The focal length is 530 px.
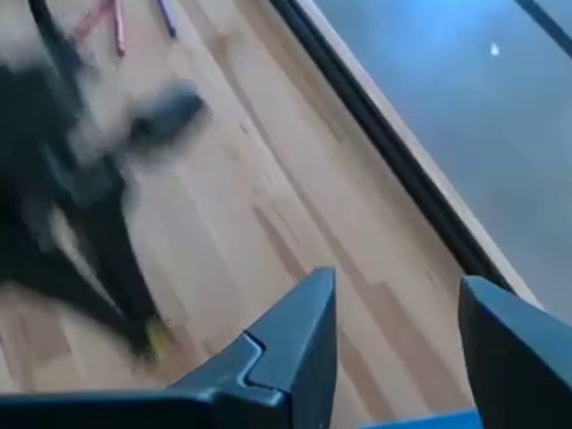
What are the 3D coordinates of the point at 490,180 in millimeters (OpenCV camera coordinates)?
(622, -102, 1543)

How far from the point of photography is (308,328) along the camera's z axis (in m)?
0.08

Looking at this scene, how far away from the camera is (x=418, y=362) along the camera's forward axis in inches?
17.14

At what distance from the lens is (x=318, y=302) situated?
87 millimetres

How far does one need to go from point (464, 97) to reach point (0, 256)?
5.494ft

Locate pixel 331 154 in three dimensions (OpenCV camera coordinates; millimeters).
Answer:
(47, -60, 530)

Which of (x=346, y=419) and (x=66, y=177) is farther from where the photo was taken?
(x=346, y=419)

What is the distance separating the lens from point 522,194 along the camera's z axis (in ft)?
5.00

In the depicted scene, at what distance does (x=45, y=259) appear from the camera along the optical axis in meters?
0.23

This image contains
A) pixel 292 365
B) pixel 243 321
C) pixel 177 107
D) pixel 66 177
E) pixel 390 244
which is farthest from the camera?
pixel 390 244

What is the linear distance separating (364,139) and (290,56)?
134mm

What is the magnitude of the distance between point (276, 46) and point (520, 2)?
1728 mm

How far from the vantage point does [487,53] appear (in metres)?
1.78

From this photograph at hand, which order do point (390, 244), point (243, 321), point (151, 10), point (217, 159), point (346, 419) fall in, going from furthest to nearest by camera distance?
point (151, 10)
point (217, 159)
point (390, 244)
point (243, 321)
point (346, 419)

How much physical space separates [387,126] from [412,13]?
152.0cm

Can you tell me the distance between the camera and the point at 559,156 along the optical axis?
1.59m

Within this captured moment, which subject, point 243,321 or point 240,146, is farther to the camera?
point 240,146

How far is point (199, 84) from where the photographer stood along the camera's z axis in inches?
22.31

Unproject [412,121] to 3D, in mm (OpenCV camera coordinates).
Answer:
(401, -293, 1637)

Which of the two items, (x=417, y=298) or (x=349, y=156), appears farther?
(x=349, y=156)

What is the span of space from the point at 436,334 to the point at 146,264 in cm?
25.6

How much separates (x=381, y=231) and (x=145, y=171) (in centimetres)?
22.7

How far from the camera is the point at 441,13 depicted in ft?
6.13
